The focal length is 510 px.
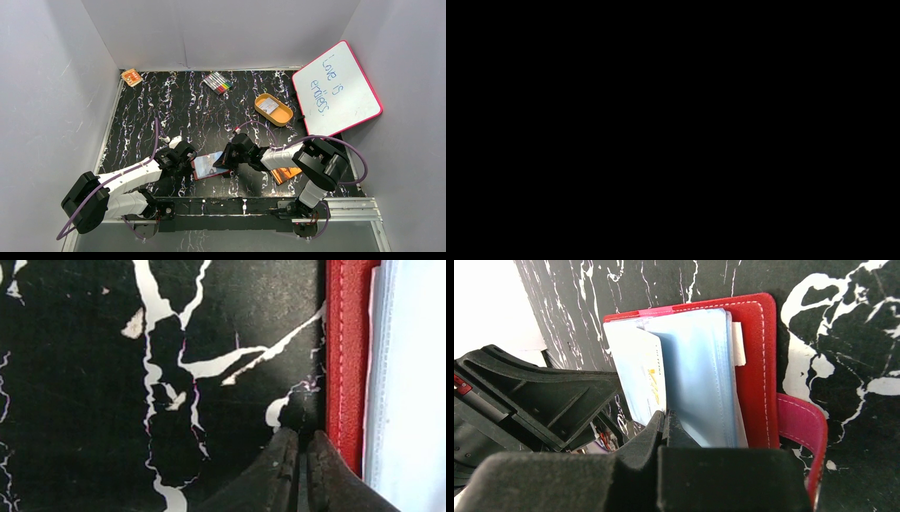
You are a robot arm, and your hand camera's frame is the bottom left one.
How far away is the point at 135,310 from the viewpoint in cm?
12.6

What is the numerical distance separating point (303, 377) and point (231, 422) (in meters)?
0.02

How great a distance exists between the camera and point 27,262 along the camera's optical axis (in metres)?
0.12

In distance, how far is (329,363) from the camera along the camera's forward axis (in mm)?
137

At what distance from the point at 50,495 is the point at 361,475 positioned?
8.9 centimetres

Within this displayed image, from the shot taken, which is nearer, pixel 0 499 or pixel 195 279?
pixel 195 279

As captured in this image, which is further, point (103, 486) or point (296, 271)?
point (103, 486)

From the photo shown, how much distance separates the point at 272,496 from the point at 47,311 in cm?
6.8

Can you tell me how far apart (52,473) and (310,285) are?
0.276 feet

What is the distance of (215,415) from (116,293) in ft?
0.14

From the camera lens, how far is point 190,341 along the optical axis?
0.13 metres

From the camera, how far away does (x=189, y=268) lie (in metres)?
0.12

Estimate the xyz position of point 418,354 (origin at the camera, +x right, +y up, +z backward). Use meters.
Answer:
(0.053, 0.009, -0.133)

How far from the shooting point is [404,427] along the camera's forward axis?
14.3 cm

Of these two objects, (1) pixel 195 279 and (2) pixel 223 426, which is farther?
(2) pixel 223 426

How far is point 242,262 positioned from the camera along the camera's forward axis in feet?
0.41

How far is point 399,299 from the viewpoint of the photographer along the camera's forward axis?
4.96 inches

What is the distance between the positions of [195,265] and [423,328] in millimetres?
61

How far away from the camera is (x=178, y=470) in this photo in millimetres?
149

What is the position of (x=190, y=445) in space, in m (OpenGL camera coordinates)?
(-0.008, -0.017, -0.146)

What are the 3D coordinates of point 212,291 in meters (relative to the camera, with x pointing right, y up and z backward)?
(-0.002, 0.023, -0.126)
